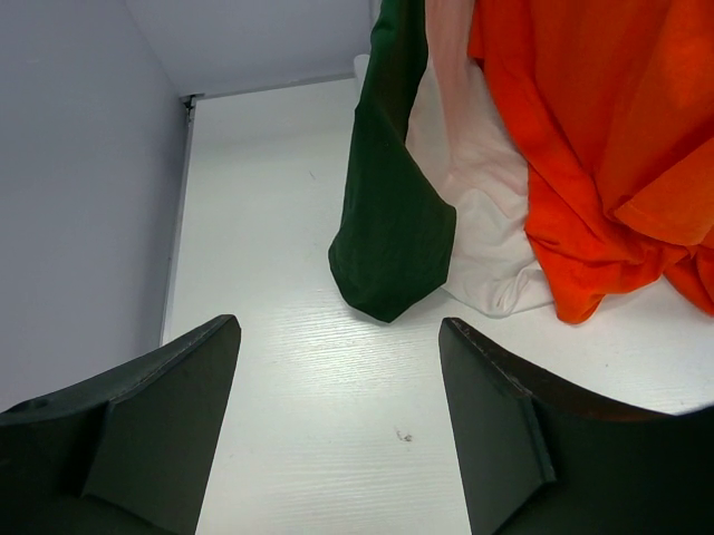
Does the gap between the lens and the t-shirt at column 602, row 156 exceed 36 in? No.
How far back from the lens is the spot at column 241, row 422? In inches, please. About 19.7 in.
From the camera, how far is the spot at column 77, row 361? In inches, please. About 17.4 in.
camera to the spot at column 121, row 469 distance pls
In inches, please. About 3.0 in.
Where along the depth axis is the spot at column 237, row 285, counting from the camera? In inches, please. About 22.8 in.
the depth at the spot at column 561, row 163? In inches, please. About 20.6 in.
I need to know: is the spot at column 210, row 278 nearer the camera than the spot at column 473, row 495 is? No.
